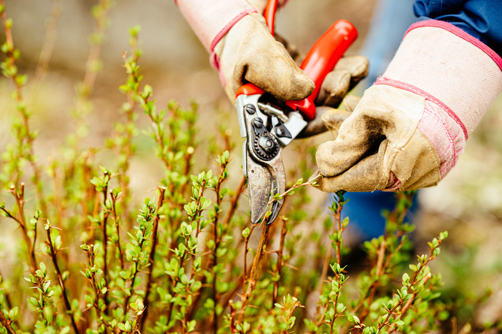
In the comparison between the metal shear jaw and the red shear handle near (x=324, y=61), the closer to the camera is the metal shear jaw.
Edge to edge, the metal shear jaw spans 3.2 cm.
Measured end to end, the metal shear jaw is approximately 11.1 cm.
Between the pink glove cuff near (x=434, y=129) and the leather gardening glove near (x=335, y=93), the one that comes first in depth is the pink glove cuff.
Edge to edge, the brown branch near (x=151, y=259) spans 0.5 cm.
